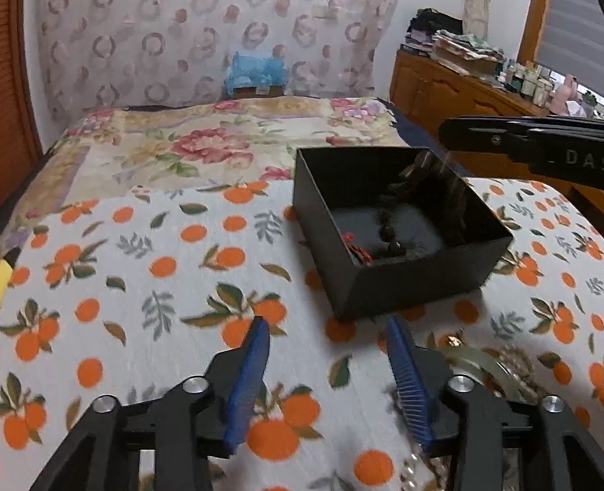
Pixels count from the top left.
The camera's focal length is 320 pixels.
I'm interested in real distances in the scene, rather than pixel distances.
As the crow flies, point x=499, y=317 to point x=99, y=269 is 0.313 m.
Of point x=590, y=268 and point x=99, y=269, the camera is farther from point x=590, y=268.
In the comparison between point x=372, y=287 and point x=499, y=317, the closer to the camera is point x=372, y=287.
Of point x=399, y=464 and point x=423, y=429, the one in front from the camera's view is point x=423, y=429.
From where the picture was taken, point x=491, y=276 is about 0.239 m away.
